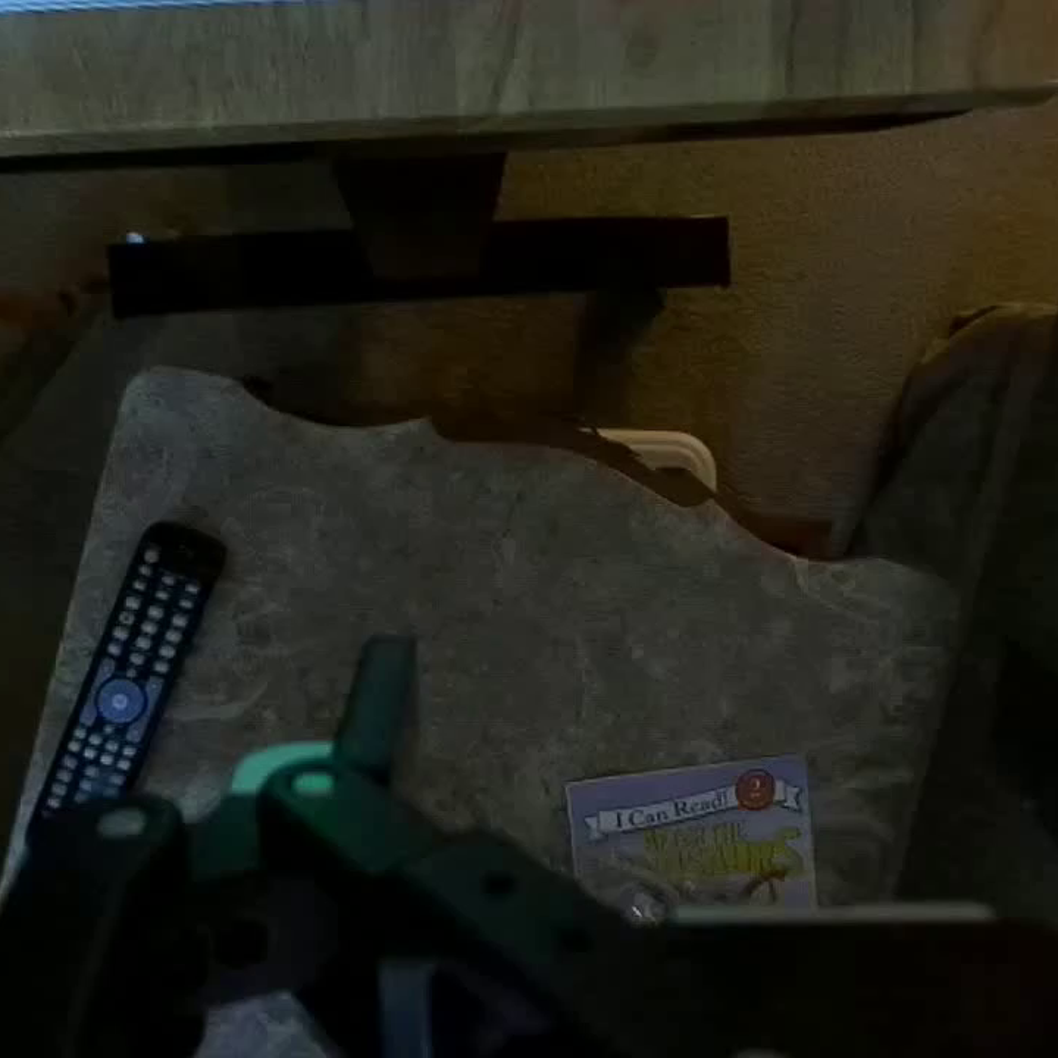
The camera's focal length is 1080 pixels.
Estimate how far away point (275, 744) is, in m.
0.658
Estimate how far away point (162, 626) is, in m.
0.634
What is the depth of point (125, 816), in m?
0.107
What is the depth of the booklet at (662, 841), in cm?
68.9
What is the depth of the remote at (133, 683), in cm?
62.7
